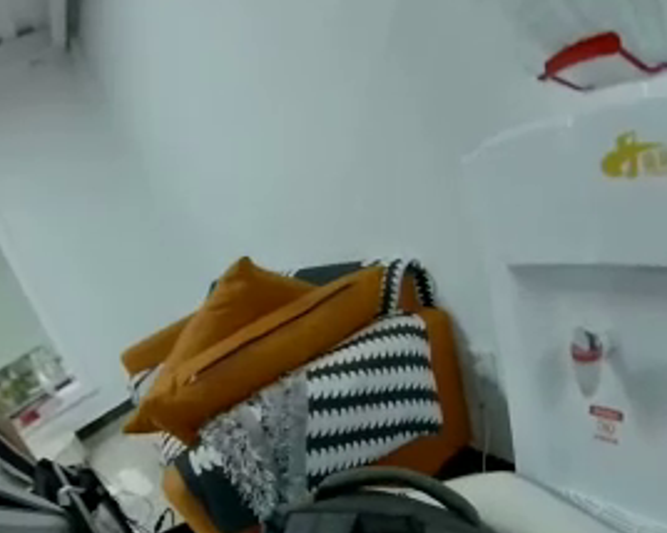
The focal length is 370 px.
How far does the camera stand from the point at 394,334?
0.72 metres

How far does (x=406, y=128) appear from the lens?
28.59 inches

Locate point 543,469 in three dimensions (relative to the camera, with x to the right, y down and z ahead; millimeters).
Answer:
(238, 210, 341)

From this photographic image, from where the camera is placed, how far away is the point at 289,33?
0.87 metres

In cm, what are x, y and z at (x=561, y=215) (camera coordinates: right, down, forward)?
(16.0, -4.3, 25.5)

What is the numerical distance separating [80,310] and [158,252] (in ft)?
2.21

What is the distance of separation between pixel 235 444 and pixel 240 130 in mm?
996

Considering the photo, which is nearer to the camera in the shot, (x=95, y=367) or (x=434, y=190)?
(x=434, y=190)

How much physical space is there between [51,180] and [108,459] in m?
1.91

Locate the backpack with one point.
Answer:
[374,531]

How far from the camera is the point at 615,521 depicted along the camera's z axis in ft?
0.88

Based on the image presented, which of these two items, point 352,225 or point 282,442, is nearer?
point 282,442

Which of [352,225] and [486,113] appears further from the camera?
[352,225]

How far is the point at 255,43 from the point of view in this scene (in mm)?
981

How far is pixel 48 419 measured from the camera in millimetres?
2118

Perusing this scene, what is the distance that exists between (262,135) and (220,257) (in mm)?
814

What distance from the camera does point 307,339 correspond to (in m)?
0.69

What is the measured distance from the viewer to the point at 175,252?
2.40m
